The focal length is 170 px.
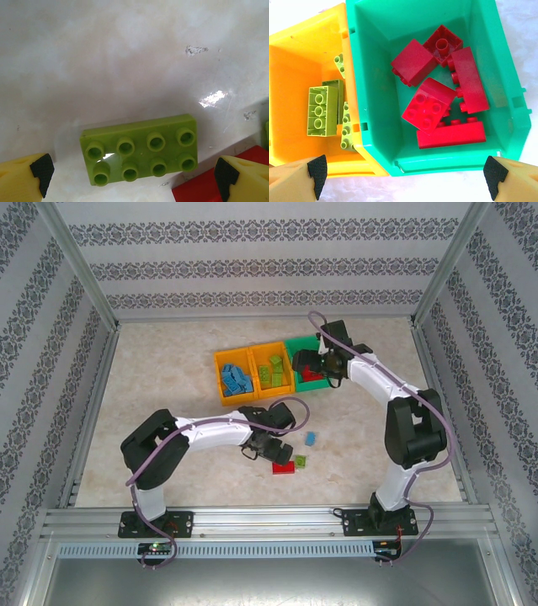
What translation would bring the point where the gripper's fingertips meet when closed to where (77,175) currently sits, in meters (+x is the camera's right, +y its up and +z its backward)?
(-0.035, -0.011, -0.009)

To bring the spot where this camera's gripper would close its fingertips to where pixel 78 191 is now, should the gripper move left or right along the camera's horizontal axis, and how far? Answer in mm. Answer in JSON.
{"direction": "left", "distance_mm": 35}

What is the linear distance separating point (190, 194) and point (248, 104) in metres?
0.065

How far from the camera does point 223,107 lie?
98 mm

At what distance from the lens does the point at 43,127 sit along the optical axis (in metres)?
0.094

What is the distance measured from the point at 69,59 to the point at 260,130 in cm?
12.2

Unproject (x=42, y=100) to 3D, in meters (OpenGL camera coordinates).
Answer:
(-0.049, 0.001, -0.090)

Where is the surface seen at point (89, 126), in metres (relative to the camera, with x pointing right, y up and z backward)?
(-0.024, -0.014, -0.095)

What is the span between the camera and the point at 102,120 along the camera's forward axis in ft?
0.311

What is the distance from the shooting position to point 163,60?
0.291 ft

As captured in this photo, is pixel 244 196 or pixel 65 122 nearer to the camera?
pixel 244 196

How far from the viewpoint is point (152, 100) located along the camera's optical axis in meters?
0.094

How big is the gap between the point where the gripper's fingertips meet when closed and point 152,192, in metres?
0.033

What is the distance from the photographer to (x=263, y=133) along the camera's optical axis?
104 millimetres

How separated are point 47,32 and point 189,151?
0.098m

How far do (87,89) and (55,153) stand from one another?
4.4 cm

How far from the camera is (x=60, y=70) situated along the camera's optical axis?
87mm

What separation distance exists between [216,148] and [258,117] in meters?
0.031

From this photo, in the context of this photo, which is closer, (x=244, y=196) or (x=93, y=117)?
(x=244, y=196)

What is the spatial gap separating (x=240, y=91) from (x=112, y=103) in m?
0.075

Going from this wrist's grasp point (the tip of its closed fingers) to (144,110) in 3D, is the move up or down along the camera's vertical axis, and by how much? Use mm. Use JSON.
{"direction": "up", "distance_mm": 30}

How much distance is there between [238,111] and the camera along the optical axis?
9.9 cm

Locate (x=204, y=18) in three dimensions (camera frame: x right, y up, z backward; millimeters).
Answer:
(38, 43, -85)

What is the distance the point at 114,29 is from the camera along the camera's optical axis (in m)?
0.083
